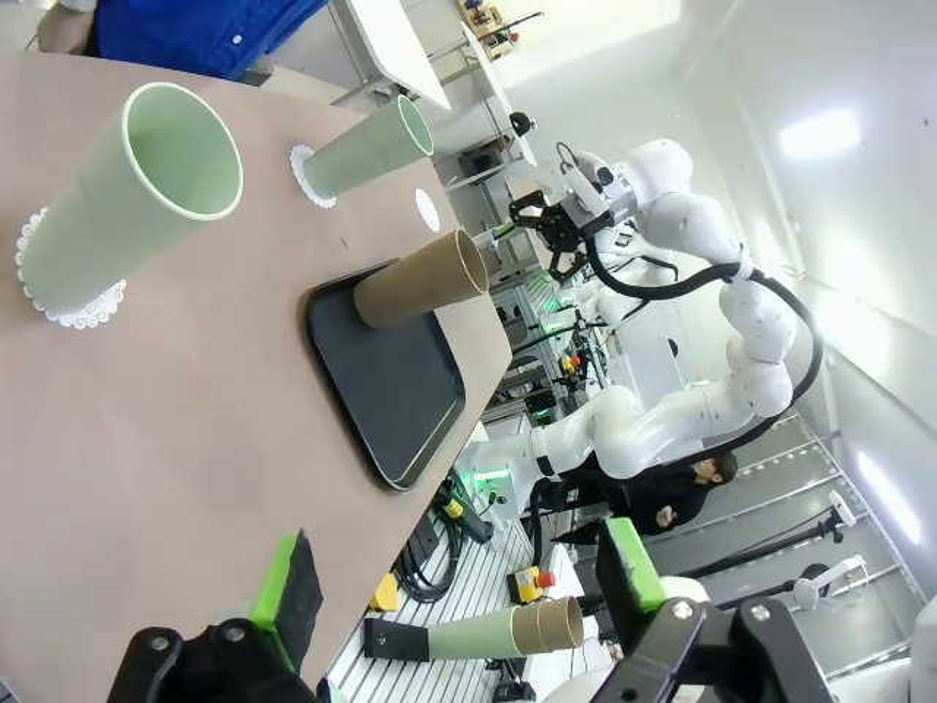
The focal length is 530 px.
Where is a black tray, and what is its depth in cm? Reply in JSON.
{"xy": [396, 377], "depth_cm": 69.4}
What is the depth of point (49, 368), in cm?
26.6
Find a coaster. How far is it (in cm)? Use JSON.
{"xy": [95, 314], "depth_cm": 31.1}
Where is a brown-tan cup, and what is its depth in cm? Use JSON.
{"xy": [444, 274], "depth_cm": 60.2}
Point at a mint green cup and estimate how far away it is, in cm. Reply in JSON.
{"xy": [180, 138], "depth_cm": 25.6}
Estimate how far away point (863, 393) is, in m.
3.339
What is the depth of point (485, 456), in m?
1.139
